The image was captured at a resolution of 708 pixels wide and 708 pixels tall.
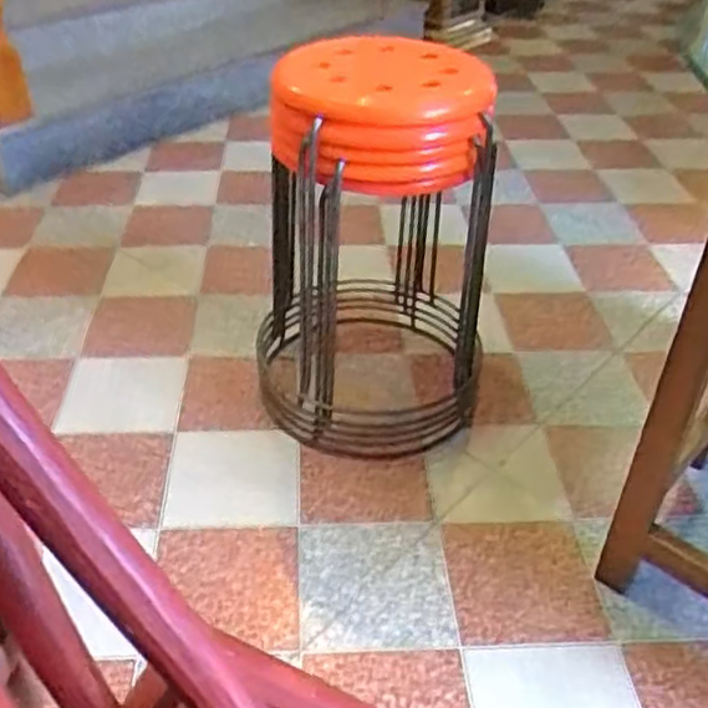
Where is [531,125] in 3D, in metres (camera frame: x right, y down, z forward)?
(0.520, -0.669, 2.319)

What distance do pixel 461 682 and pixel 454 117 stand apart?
25.76 inches

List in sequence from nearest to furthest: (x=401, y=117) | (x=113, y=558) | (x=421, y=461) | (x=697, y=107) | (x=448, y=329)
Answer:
(x=113, y=558), (x=401, y=117), (x=421, y=461), (x=448, y=329), (x=697, y=107)

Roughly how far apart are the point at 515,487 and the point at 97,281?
848 millimetres

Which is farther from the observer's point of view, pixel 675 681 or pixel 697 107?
pixel 697 107

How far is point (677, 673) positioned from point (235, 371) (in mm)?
773

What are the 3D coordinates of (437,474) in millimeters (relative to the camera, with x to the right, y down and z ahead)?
(124, 179, 1180)

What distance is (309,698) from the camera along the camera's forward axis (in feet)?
1.859

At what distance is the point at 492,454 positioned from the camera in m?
1.208

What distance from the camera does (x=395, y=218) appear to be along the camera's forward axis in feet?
6.456

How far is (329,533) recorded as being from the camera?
1.074m

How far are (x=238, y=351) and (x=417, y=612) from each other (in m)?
0.576

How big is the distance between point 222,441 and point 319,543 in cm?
25.4

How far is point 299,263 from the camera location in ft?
4.084

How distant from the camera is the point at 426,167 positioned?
0.940 meters

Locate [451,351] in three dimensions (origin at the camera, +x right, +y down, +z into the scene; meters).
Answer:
(0.173, -0.005, 1.421)

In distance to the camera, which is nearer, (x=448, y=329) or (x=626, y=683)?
(x=626, y=683)

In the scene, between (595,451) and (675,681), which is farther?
(595,451)

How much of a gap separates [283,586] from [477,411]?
0.410m

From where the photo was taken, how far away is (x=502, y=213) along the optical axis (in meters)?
1.845

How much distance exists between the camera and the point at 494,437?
122.5 centimetres

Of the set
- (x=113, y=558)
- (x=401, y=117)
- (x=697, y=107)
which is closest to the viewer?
(x=113, y=558)

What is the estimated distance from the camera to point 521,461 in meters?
1.208
